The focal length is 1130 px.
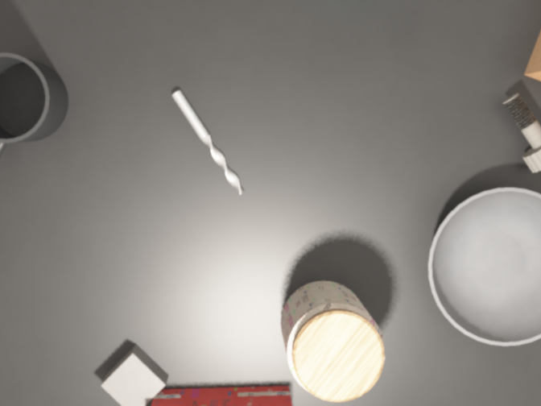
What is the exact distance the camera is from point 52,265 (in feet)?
3.154

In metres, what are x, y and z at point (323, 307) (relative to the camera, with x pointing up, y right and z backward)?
(-0.077, 0.039, -0.838)

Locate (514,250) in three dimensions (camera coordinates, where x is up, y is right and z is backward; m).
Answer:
(-0.041, 0.208, -0.968)

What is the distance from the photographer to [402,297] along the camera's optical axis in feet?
3.190

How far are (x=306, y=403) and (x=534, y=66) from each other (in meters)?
0.344

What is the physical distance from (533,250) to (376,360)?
219 millimetres

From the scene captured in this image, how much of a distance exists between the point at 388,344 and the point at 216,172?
209 mm

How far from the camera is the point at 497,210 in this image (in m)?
0.959

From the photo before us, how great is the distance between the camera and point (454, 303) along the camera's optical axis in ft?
3.133

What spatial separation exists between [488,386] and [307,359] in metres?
0.230

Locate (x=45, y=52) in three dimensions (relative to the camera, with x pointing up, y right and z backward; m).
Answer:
(0.127, -0.190, -0.950)

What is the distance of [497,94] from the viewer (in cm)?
96.3

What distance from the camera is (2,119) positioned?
3.110ft

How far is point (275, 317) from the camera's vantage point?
3.183 ft

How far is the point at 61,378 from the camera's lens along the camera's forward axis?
0.968 metres

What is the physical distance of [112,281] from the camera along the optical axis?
3.162 feet

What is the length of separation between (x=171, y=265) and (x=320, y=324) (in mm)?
191
